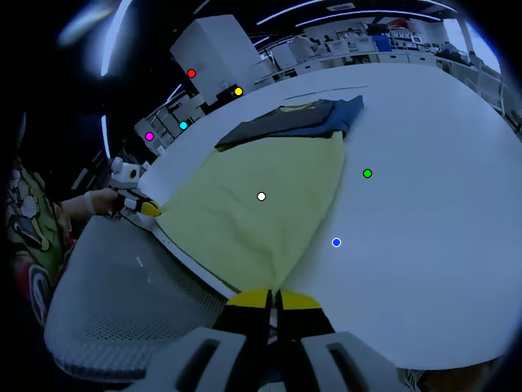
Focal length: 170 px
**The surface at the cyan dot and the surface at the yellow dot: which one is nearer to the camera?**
the surface at the yellow dot

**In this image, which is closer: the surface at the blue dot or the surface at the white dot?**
the surface at the blue dot

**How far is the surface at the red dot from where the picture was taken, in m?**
2.22 metres

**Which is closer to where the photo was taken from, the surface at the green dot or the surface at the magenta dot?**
the surface at the green dot

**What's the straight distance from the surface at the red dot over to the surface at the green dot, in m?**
3.56 metres

